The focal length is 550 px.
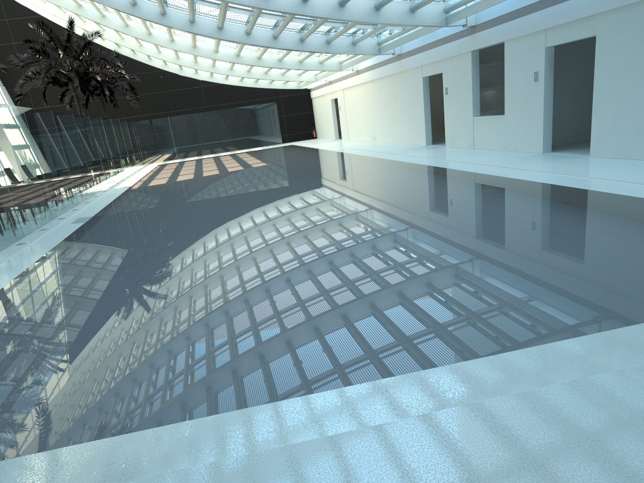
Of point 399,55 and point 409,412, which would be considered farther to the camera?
point 399,55

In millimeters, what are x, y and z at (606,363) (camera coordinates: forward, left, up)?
(3202, -1694, -719)

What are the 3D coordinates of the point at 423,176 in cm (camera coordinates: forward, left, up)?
(1308, -231, 146)

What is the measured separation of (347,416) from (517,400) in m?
0.93

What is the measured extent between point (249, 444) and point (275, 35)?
1963cm

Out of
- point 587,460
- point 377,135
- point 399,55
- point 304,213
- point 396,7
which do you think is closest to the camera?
point 587,460

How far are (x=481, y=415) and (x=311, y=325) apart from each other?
2012 millimetres

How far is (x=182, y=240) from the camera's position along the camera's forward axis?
9.21m

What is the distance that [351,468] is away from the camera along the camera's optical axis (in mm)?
2465

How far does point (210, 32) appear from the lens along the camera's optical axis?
815 inches

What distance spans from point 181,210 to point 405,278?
862 centimetres

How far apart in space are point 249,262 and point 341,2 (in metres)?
10.3

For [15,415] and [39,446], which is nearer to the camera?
[39,446]

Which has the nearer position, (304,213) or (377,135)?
(304,213)

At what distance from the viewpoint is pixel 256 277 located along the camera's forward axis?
628 centimetres

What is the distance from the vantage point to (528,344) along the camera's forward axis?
3656mm

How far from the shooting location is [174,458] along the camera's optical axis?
2784mm

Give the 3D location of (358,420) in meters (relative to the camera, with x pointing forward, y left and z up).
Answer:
(2.92, -0.20, -0.98)

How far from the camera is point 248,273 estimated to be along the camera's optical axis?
6.53 meters

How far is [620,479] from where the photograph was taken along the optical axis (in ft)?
7.08

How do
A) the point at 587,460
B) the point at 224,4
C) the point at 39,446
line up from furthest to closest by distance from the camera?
1. the point at 224,4
2. the point at 39,446
3. the point at 587,460

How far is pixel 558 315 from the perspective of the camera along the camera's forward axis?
13.4ft

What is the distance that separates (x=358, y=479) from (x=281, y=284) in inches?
142
